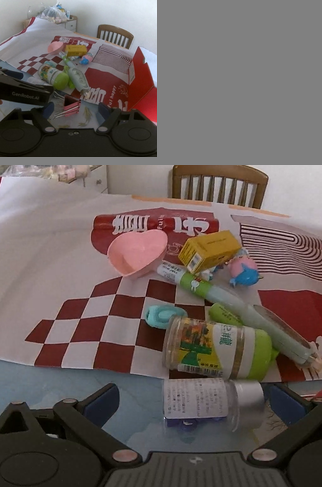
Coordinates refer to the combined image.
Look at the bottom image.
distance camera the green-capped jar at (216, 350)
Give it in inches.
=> The camera is 6.5 in from the green-capped jar at (216, 350).
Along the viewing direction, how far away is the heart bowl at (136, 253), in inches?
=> Estimated at 10.8 in.
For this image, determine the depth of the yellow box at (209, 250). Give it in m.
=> 0.240 m, roughly.
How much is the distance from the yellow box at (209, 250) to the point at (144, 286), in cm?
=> Somewhere around 8.2 cm.
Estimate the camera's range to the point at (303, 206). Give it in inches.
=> Maybe 38.3 in.
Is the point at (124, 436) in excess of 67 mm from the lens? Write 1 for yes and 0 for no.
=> 1
